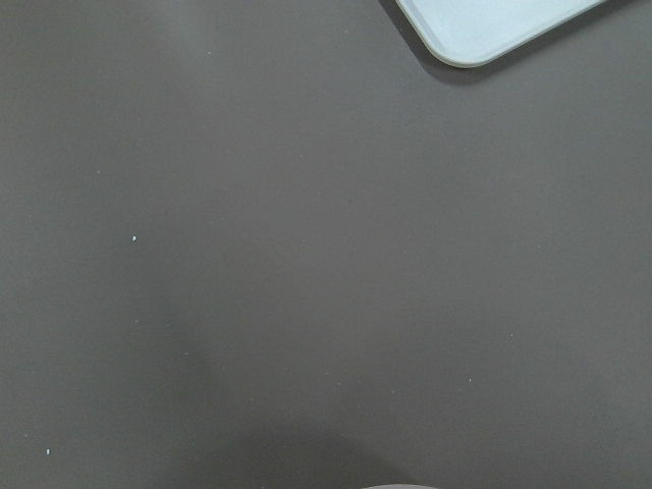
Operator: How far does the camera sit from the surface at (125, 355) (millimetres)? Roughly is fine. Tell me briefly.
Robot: About 326 millimetres.
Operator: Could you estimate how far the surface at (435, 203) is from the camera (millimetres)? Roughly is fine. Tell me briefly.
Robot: Estimated at 341 millimetres.
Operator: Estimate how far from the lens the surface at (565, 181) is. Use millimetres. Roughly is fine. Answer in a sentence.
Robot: It's roughly 341 millimetres from the lens.
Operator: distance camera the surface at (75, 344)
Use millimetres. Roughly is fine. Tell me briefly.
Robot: Approximately 328 millimetres.
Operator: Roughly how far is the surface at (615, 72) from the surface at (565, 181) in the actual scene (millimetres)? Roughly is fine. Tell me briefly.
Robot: About 98 millimetres.
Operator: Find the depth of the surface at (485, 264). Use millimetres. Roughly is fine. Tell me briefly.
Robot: 331 millimetres.
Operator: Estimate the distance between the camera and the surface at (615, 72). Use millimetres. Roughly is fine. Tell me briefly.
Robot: Somewhere near 357 millimetres.
